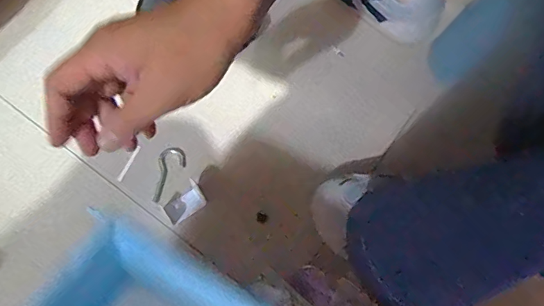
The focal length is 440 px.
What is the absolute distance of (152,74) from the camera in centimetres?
25.3

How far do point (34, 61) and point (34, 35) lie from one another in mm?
35

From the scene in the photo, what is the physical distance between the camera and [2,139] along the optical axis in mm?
523

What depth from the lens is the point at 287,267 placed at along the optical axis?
481 mm

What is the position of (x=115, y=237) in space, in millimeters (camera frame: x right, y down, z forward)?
(-170, 92, 481)

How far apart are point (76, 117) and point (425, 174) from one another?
310 millimetres

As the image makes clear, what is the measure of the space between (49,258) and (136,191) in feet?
0.37

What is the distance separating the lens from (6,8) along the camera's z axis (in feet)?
1.94

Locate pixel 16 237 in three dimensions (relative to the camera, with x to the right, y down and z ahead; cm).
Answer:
(-27.8, 9.2, 48.1)

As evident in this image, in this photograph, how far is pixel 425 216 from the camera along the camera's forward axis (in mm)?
402

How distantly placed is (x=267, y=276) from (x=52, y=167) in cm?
27.9

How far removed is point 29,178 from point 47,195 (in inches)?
1.20

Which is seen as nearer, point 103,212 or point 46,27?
point 103,212

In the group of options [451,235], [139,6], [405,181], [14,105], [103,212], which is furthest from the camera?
[139,6]

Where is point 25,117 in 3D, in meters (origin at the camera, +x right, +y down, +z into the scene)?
(-0.299, -0.043, 0.536)

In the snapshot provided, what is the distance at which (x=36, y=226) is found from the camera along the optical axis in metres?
0.49

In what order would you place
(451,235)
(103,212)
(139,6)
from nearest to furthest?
(451,235)
(103,212)
(139,6)

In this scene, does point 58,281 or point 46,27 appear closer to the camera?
point 58,281

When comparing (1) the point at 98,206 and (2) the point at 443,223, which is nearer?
(2) the point at 443,223

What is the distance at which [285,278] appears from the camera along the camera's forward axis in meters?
0.47

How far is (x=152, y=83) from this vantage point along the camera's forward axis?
255mm

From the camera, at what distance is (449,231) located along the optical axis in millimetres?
381

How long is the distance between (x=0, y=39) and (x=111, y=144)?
1.303ft
